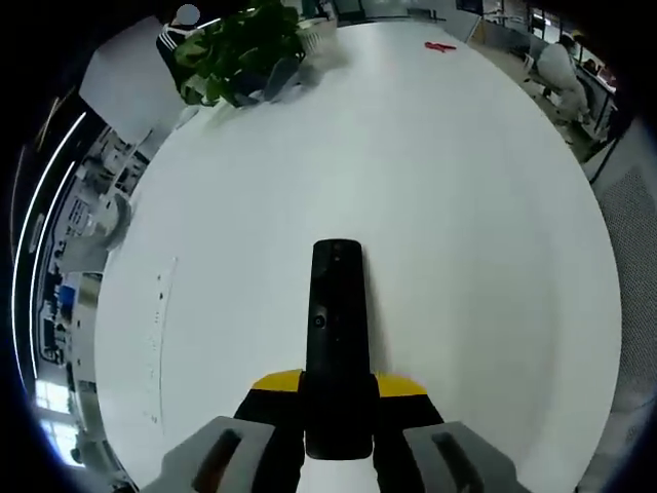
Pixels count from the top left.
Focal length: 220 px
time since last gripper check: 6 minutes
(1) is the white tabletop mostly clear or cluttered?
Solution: mostly clear
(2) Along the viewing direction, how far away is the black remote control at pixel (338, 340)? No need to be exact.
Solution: In camera coordinates, the black remote control at pixel (338, 340) has a depth of 11cm.
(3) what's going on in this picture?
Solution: a gripper with yellow-tipped jaws is at a slim black device on a white table, with a leafy green plant at the far edge and an office-like room around it.
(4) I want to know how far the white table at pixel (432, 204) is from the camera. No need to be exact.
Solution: The white table at pixel (432, 204) appears at a camera distance of 17cm.
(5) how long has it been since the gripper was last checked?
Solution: it's been 6 minutes since the last gripper check.
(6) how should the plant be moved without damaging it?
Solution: hold it by its base or pot and keep it upright so the leaves don't get crushed.
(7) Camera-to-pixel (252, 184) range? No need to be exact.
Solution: The camera sees pixel (252, 184) at a depth of 24cm.
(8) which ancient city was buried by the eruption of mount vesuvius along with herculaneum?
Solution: pompeii
